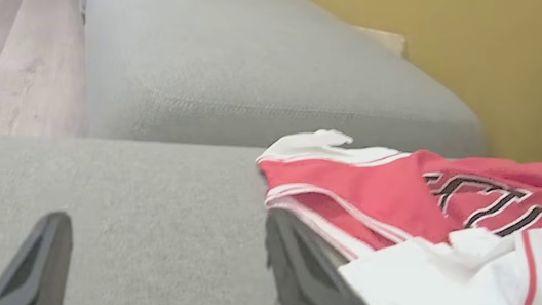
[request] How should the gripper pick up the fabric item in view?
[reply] It should pinch a raised fold of the fabric gently and lift it slowly to avoid snagging.
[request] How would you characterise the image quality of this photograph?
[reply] The photograph is brightly lit but somewhat soft and lacking in fine detail.
[request] Need depth of the jersey @ (x=534, y=241) from the camera. Use a full sentence.
[reply] From the lens, the jersey @ (x=534, y=241) is about 33.0 cm away.
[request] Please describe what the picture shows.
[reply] A crumpled red and white garment with dark lettering or stripes lies on a grey upholstered surface, with two dark gripper fingers at the lower edge.
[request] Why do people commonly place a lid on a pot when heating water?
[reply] A lid traps heat and steam, so the water boils more quickly.
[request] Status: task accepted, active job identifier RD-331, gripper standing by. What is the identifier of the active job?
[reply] The identifier is RD-331.
